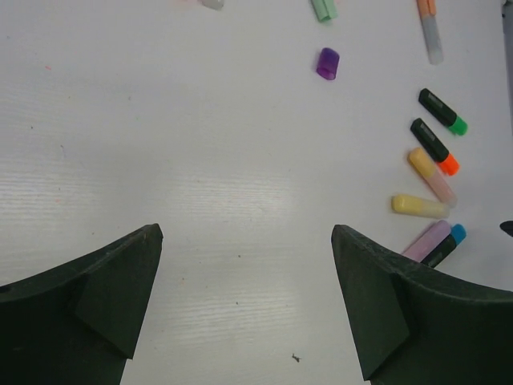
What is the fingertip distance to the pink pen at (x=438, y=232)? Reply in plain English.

My estimate: 0.389 m.

